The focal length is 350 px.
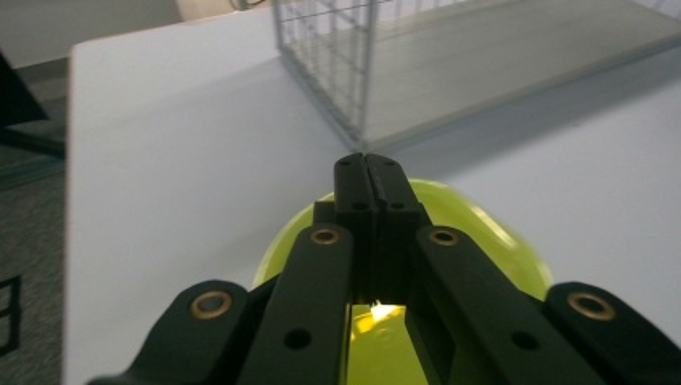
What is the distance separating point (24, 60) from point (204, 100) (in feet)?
5.11

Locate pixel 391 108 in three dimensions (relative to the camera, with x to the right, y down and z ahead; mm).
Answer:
(38, -64, 266)

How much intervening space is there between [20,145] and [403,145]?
4.126 ft

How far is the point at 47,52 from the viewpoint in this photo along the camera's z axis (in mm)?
1339

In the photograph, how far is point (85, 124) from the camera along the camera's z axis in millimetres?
271

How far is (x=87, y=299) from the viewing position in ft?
0.60

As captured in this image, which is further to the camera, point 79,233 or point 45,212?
point 45,212

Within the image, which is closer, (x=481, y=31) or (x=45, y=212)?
(x=481, y=31)

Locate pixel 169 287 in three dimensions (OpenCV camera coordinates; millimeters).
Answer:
(-93, 52, 188)

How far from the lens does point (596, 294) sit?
0.06 metres

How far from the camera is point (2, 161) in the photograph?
1120 mm

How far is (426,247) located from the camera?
74mm

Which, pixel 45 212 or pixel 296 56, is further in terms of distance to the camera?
pixel 45 212

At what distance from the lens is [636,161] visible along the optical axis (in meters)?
0.26

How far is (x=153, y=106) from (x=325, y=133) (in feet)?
0.48

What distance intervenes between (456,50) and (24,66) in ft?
5.58

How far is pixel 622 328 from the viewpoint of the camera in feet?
0.18

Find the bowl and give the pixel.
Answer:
(473, 233)
